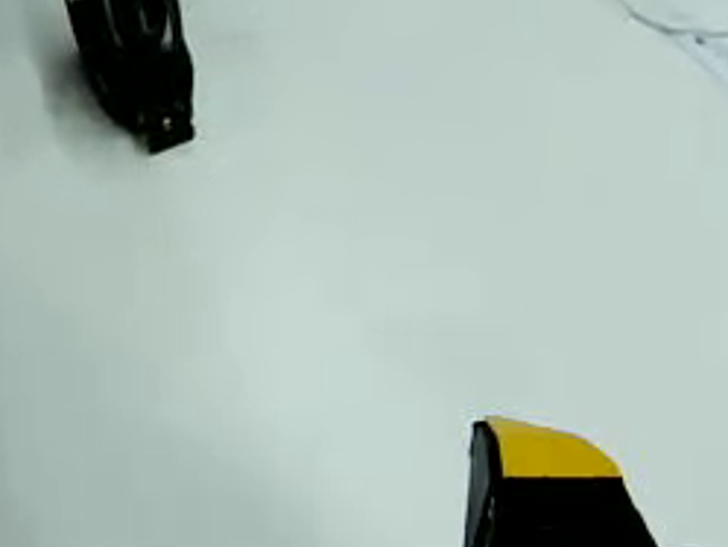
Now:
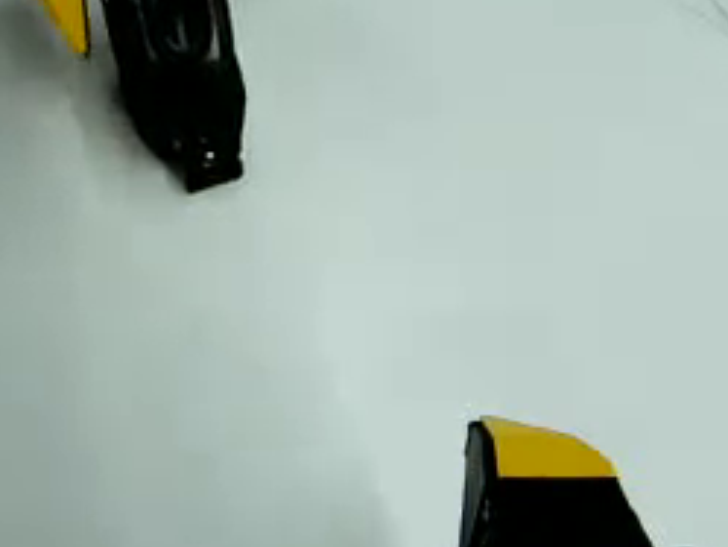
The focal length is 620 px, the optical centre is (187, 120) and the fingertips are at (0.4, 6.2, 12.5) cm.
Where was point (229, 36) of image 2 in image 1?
[178, 22]
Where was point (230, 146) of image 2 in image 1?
[184, 116]
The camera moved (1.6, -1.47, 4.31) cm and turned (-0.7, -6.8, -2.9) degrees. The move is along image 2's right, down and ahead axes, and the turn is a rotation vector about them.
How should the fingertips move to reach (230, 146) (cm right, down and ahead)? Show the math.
Same point in image 1: (184, 116)
Lens distortion: small
Without the rotation = (184, 116) rotated by (0.7, 6.8, 2.9) degrees = (258, 110)
Parallax in y = 110 - 146 = -36 px
Pixels from centre = 110 - 120 = -10 px
Depth = (focal length * move down - pixels from centre * move ahead) / parallax = (620 * (-1.47) - (-10) * 4.31) / (-36) = (-911.4 - (-43.1)) / (-36) = -868.3 / (-36) = 24.1 cm
Right of the camera = (x - centre x) * depth / focal length = (230 - 187) * 24.1 / 620 = 1.7 cm
Down from the camera = (y - centre y) * depth / focal length = (146 - 120) * 24.1 / 620 = 1.0 cm
Offset = (right, down, depth) - fingertips = (1.7, 1.0, 24.1) - (0.4, 6.2, 12.5) = (1.3, -5.2, 11.6) cm
Between the fingers? no
